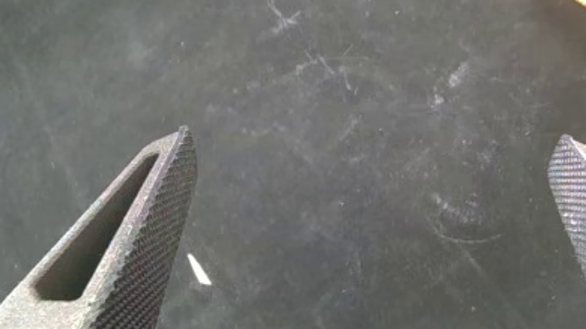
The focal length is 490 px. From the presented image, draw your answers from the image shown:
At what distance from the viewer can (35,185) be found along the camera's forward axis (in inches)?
13.14

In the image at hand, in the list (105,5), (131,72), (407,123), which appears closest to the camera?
(407,123)

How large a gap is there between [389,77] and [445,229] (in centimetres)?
9.8

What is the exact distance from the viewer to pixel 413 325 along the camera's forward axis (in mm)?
229

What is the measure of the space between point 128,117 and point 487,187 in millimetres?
231

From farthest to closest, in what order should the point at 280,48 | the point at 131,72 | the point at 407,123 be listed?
1. the point at 131,72
2. the point at 280,48
3. the point at 407,123

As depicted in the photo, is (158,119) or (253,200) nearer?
(253,200)

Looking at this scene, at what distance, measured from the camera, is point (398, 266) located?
242mm

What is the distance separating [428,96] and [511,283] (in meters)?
0.112

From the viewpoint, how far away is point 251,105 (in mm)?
309

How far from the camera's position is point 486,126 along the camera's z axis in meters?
0.258

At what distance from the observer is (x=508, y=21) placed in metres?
0.280

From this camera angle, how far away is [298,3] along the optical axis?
0.333 metres

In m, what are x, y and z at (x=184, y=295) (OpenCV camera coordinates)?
(-0.059, 0.072, 0.272)

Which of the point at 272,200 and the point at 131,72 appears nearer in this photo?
the point at 272,200

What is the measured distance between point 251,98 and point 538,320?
0.204 metres

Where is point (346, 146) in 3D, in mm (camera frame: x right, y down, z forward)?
(31, -10, 279)

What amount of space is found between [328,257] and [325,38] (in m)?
0.143

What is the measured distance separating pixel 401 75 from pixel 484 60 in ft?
0.158

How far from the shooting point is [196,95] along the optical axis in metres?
0.326

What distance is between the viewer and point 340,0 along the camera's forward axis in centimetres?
32.4

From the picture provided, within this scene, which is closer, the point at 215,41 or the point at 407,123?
the point at 407,123

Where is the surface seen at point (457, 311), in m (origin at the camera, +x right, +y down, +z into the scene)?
(0.078, 0.070, 0.225)
